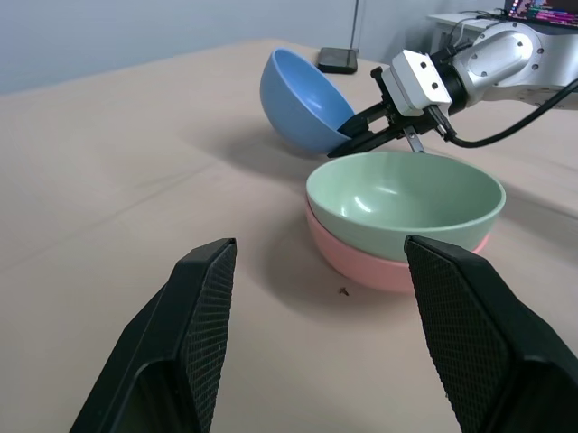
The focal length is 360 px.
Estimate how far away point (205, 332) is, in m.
0.070
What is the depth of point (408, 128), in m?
0.352
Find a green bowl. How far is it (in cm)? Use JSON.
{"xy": [374, 198], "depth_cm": 32.8}
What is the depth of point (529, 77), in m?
0.320
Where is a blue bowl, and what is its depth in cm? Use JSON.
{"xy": [305, 108], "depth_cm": 33.5}
